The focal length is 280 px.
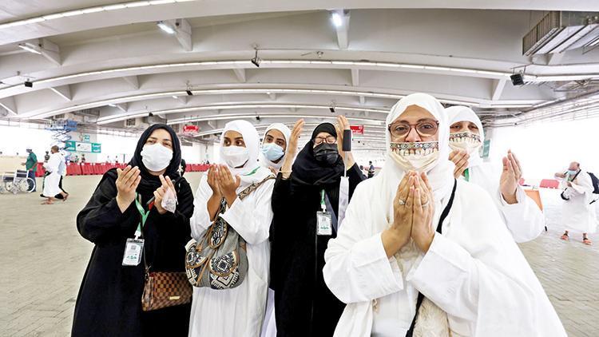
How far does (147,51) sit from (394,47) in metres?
7.20

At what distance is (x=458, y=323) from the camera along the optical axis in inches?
37.8

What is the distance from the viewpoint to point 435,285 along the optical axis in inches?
36.5

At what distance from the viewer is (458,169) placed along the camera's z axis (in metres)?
1.59

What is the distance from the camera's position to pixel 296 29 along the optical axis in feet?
25.6

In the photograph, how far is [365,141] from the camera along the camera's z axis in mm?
32406

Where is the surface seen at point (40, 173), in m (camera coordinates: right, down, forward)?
(-15.82, 0.32, 17.19)

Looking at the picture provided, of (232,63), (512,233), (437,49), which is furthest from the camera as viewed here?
(232,63)

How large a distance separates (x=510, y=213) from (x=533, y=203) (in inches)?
8.1

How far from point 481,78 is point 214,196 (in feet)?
39.5

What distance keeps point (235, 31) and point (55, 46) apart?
20.6 feet

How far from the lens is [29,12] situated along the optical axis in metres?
6.39

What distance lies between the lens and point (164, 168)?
5.97ft

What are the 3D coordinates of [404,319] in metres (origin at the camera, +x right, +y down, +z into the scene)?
(0.38, 0.54, 1.01)

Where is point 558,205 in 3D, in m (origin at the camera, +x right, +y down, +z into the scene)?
(11.10, 1.59, 12.06)

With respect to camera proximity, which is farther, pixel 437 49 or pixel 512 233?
pixel 437 49

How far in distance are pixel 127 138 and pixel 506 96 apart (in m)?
30.1

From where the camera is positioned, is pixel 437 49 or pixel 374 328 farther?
pixel 437 49

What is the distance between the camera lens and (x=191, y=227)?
6.05 ft

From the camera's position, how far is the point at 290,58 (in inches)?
354

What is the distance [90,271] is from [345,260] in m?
1.44

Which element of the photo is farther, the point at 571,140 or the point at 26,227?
the point at 571,140

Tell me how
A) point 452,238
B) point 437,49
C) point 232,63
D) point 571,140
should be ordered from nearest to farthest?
point 452,238 → point 437,49 → point 232,63 → point 571,140
